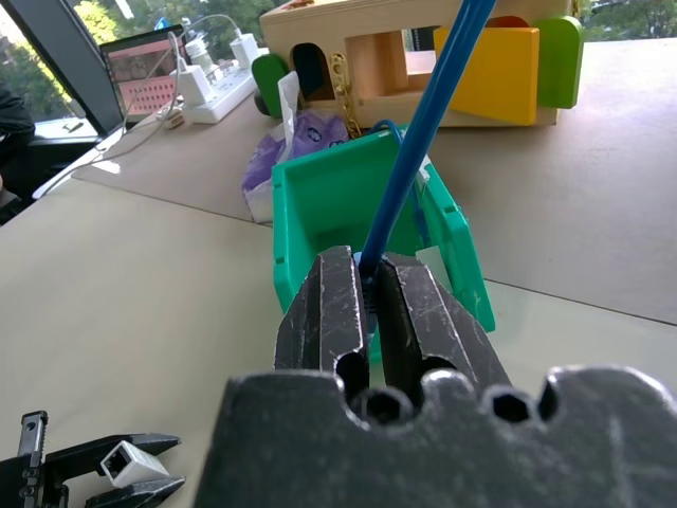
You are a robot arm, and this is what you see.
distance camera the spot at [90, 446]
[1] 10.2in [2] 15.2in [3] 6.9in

1

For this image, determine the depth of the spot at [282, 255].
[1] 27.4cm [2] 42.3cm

1

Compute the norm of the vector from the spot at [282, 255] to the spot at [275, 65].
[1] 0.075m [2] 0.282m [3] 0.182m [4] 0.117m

2

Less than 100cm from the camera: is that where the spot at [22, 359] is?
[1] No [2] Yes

2

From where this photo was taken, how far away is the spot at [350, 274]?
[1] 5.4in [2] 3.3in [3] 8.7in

2

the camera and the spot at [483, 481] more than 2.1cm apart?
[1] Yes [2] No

1

